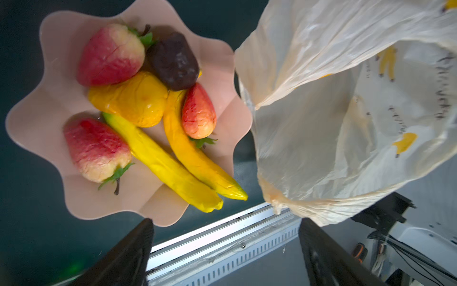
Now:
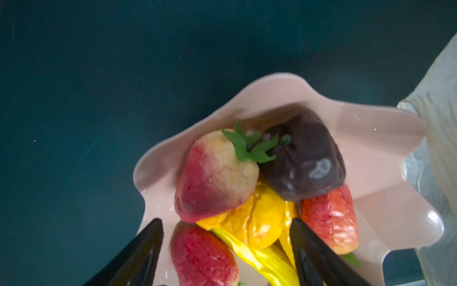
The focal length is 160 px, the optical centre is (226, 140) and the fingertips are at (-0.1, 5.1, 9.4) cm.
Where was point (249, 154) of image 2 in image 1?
[139, 38]
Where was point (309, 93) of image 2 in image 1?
[176, 19]
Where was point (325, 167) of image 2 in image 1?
[184, 60]
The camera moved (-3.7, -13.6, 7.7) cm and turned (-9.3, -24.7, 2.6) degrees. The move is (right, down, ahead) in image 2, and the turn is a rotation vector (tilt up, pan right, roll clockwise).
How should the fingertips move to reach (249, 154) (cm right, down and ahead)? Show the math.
In image 1: (139, 38)
Lens distortion: small, but non-square pixels can throw off triangulation
Depth: about 10.3 cm
Right of the camera = (x - centre x) * depth / focal length = (249 - 226) * 10.3 / 160 = 1.5 cm
Down from the camera = (y - centre y) * depth / focal length = (154 - 140) * 10.3 / 160 = 0.9 cm
Offset = (right, down, depth) - fingertips = (1.5, 0.9, 10.3) - (-0.1, 5.1, 9.4) = (1.6, -4.2, 0.9) cm
Between the fingers? no
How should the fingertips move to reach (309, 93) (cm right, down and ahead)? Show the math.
In image 1: (176, 19)
Lens distortion: small, but non-square pixels can throw off triangulation
Depth: about 10.3 cm
Right of the camera: about 5.3 cm
Down from the camera: about -2.8 cm
Offset = (right, down, depth) - fingertips = (5.3, -2.8, 10.3) - (-0.1, 5.1, 9.4) = (5.4, -7.9, 0.9) cm
Between the fingers? no
